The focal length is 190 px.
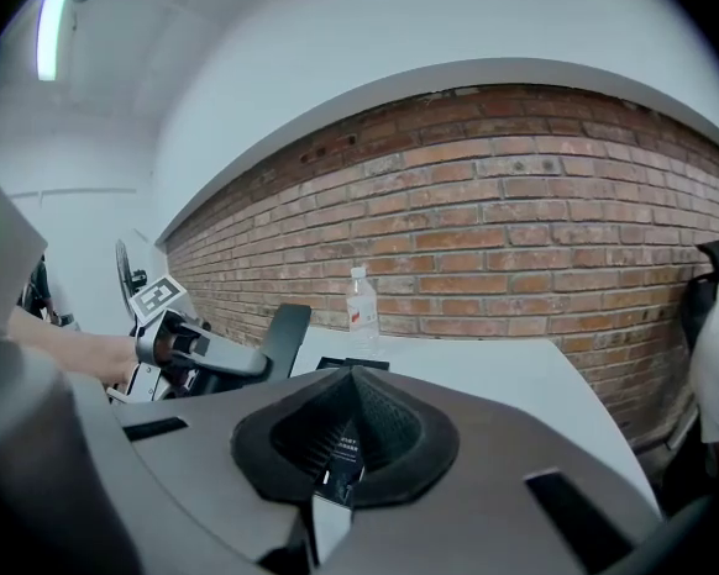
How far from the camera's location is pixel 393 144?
0.448 meters

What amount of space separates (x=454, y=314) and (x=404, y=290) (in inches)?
5.94

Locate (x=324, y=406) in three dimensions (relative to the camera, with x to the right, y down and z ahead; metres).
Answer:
(-0.015, 0.054, 0.076)

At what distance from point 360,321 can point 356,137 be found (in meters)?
0.550

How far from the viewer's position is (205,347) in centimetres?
14.3

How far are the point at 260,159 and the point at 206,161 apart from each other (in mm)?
377

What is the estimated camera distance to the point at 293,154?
59.0 cm

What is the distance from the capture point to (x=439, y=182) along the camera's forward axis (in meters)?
0.427

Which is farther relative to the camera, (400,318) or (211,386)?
(400,318)

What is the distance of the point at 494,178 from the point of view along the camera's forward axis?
36.8 cm

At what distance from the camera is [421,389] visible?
0.078 m

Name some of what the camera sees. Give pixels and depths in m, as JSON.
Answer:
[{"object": "handset", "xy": [281, 335], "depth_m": 0.199}]

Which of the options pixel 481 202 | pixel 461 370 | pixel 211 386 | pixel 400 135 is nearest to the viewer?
pixel 211 386

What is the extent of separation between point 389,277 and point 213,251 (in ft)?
3.679

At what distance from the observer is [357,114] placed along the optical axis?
0.461 m

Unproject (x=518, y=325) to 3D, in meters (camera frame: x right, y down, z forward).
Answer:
(0.420, 0.104, 0.411)

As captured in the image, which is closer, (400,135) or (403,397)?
(403,397)

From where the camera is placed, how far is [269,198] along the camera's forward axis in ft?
2.235
